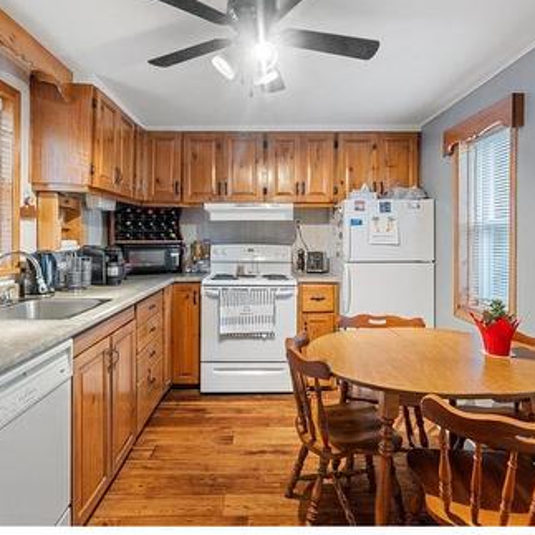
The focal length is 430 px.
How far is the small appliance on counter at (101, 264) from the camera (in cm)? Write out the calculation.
Edge pixels: (80, 255), (123, 255)
True size ≈ 31.2 cm
Size in pixels = 123 − 80 = 43 px
Depth = focal length × true size ÷ size in pixels = 430 × 31.2 ÷ 43 = 312.0 cm
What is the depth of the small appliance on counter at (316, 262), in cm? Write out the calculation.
Edge pixels: (304, 262), (330, 262)
True size ≈ 24.4 cm
Size in pixels = 330 − 304 = 26 px
Depth = focal length × true size ÷ size in pixels = 430 × 24.4 ÷ 26 = 403.5 cm
